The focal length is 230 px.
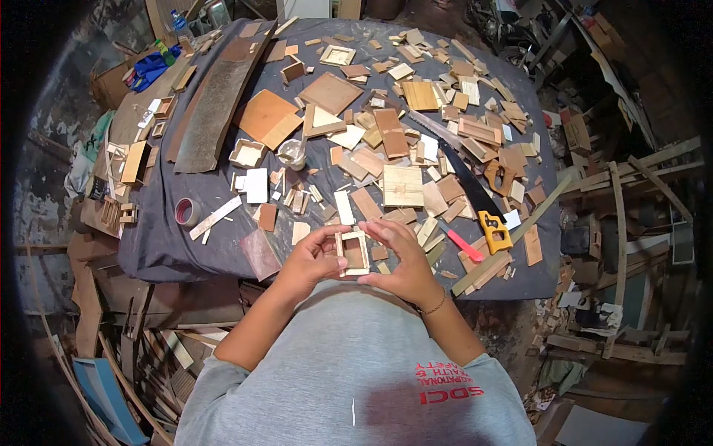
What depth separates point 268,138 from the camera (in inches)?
24.18

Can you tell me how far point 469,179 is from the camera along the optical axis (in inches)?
26.87

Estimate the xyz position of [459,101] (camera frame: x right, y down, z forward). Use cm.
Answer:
(36.1, -47.7, 70.8)

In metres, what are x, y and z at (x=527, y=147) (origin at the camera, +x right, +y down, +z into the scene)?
(0.695, -0.344, 0.739)

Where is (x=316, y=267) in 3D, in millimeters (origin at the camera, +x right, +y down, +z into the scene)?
(-63, 52, 298)

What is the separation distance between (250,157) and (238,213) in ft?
0.562

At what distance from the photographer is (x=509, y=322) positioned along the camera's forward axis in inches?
55.62

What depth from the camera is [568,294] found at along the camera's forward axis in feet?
4.738

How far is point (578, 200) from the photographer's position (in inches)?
58.83

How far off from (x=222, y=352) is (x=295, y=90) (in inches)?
31.25

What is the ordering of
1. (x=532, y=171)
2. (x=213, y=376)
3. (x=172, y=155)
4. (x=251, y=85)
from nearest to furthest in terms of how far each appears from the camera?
(x=213, y=376)
(x=172, y=155)
(x=251, y=85)
(x=532, y=171)

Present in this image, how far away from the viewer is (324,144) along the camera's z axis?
0.656 m

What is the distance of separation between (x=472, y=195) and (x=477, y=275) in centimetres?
25.5

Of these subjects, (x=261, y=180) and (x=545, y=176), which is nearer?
(x=261, y=180)

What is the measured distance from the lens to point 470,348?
13.07 inches

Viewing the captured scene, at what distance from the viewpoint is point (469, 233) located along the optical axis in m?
0.667

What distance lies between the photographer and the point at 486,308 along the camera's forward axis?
4.707 ft

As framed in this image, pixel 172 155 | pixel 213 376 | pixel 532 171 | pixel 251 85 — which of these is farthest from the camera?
pixel 532 171

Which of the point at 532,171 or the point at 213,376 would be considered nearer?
the point at 213,376

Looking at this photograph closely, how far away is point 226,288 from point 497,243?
1233 mm

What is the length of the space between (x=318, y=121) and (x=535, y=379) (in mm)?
2679

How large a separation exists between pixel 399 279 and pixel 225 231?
53.9 cm

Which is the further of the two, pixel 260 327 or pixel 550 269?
pixel 550 269
